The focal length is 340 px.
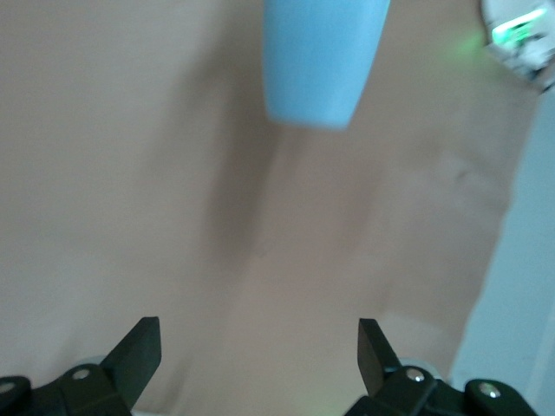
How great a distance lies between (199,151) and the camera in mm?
516

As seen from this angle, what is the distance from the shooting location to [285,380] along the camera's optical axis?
1.927 ft

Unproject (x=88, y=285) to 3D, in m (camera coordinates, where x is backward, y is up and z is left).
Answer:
(-0.471, -0.104, 0.271)

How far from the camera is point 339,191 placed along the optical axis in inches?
23.82

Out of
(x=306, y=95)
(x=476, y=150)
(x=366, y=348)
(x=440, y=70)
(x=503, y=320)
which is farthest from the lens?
(x=503, y=320)

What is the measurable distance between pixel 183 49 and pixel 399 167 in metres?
0.434

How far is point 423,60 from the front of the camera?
0.656 metres

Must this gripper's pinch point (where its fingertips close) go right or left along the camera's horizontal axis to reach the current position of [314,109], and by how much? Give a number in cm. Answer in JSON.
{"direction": "right", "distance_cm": 3.4}

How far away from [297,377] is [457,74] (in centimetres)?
67.6

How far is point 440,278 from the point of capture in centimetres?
70.1

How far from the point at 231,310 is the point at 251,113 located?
0.322 m

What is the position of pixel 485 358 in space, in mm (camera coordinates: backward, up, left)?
(-763, -336, -470)

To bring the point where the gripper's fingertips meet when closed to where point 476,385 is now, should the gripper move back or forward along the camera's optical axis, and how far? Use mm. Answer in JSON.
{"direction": "back", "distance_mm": 64}

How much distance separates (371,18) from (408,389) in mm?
220

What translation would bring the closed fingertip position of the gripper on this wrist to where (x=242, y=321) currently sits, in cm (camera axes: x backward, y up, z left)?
(-39.0, -12.0, 5.2)

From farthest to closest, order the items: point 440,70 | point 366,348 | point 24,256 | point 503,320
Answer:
1. point 503,320
2. point 440,70
3. point 24,256
4. point 366,348

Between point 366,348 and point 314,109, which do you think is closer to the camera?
point 366,348

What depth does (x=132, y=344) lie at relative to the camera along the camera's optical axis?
12.4cm

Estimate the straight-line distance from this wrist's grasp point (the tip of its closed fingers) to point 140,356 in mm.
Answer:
57

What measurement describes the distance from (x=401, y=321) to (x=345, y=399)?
18.6 cm

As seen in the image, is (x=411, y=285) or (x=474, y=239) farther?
(x=474, y=239)

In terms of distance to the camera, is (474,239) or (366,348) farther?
(474,239)

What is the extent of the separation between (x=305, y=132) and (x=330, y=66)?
35.5 centimetres

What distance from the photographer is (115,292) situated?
484mm

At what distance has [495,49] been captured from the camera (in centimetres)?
71.2

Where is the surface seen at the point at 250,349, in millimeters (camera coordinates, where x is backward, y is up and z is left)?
(-562, -231, 50)

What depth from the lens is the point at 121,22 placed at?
0.470 m
